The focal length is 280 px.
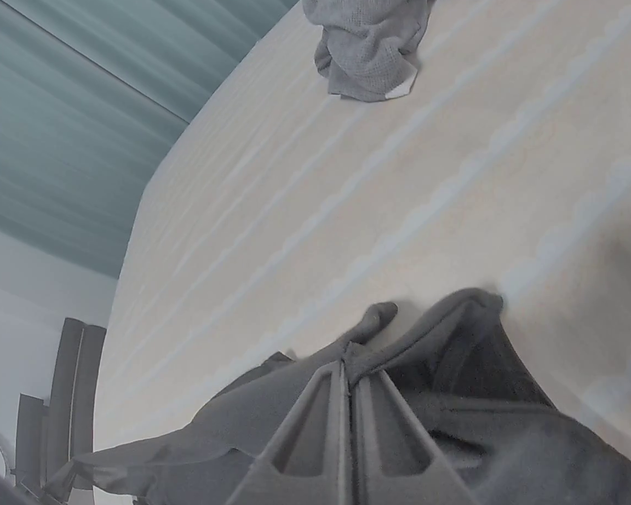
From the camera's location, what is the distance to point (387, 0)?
225 millimetres

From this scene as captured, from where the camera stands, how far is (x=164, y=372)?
400 millimetres

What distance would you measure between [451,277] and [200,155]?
0.713 meters

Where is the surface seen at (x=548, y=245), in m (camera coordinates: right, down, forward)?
(0.125, -0.001, 0.124)

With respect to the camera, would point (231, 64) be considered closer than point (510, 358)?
No

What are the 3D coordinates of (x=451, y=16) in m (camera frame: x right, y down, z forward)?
(0.150, -0.264, 0.232)

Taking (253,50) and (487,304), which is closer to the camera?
(487,304)

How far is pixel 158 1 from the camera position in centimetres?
88.5

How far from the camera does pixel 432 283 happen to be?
0.168 meters

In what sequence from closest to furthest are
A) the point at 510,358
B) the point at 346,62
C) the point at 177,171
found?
the point at 510,358
the point at 346,62
the point at 177,171

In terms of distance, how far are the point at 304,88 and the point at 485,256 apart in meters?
0.379

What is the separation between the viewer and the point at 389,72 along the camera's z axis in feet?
0.733

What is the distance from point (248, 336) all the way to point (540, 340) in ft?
0.806

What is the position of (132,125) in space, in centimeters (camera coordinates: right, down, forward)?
(-100.7, -65.7, 130.8)

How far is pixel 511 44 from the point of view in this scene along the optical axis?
169mm

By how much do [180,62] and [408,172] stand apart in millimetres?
1448

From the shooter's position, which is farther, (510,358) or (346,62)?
(346,62)

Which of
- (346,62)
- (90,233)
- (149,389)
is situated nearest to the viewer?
(346,62)

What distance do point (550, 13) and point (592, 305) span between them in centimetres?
25.0

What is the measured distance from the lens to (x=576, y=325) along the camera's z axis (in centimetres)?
10.5

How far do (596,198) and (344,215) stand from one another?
185 mm

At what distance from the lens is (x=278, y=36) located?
2.323 ft

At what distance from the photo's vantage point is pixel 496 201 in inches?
6.00
